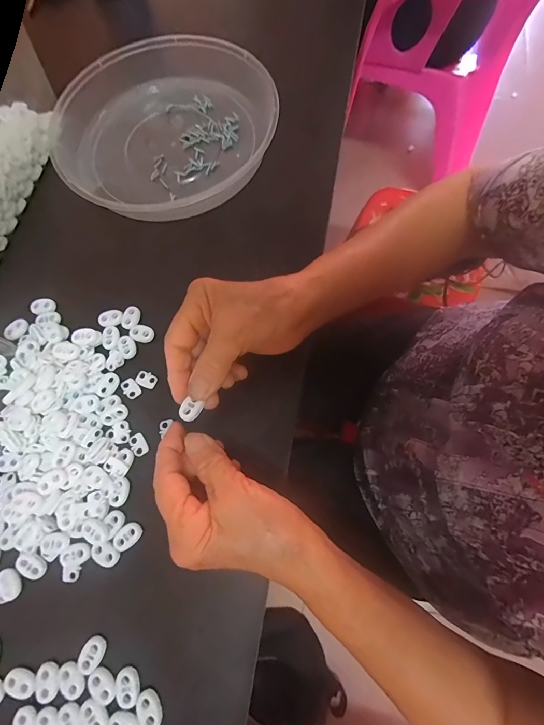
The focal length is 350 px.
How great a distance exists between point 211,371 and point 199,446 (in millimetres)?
53

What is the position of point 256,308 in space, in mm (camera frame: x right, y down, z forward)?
(-10, -35, 228)

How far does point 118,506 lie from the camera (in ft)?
0.906

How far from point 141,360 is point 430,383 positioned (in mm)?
273

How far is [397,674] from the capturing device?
8.83 inches

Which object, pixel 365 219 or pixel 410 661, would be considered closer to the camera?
pixel 410 661

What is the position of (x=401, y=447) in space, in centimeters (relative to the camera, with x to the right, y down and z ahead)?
(12.5, 8.2, 33.6)

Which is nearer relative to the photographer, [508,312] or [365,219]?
[508,312]

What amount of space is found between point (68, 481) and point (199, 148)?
1.185ft

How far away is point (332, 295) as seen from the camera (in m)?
0.255

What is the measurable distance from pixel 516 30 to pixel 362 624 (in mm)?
1191

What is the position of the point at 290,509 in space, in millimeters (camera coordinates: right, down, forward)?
(12, 92, 218)

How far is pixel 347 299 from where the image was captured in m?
0.267

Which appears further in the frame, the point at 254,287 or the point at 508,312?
the point at 508,312

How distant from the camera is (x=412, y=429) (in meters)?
0.334

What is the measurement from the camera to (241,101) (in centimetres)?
40.6

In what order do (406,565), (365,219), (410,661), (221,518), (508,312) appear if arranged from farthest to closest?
(365,219) > (406,565) > (508,312) > (410,661) > (221,518)

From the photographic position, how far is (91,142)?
0.402 meters

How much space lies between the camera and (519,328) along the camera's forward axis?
0.800 ft

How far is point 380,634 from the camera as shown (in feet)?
0.707

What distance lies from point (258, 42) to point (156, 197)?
1.092ft

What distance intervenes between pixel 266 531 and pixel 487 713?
0.194 meters

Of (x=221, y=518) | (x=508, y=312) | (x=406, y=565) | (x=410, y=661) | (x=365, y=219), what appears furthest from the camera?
(x=365, y=219)
